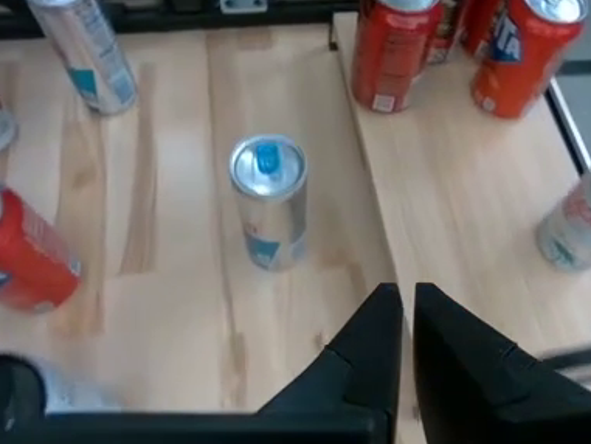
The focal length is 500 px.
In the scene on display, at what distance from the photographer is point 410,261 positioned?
40.6cm

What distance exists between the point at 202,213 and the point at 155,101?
0.138 metres

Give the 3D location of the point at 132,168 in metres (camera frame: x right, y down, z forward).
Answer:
(-0.150, -0.050, 0.498)

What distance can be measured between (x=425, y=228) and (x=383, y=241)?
55 millimetres

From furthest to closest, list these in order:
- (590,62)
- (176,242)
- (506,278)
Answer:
(590,62)
(176,242)
(506,278)

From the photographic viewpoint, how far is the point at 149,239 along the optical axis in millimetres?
466

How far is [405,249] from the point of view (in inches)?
16.17

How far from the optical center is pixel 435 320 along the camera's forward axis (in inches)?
3.24

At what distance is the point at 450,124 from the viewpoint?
0.465 m

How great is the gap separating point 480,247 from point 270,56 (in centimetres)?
31.0

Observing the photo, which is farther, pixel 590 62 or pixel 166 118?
pixel 590 62

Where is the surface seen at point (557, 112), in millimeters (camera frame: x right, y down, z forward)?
(279, -117, 503)

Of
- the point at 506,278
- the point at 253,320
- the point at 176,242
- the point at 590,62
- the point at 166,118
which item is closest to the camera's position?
the point at 506,278

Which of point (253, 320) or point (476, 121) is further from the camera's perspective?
point (476, 121)

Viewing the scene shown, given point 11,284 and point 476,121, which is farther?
point 476,121

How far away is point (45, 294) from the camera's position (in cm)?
41.0

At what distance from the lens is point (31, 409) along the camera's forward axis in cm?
26.1

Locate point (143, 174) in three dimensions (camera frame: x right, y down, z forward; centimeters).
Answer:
(-14.0, -4.4, 49.6)

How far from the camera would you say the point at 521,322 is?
0.380 m

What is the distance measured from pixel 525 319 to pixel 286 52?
1.229 feet

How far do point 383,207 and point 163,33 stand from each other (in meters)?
0.326

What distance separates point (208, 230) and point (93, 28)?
0.191m

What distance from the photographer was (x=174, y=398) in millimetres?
407
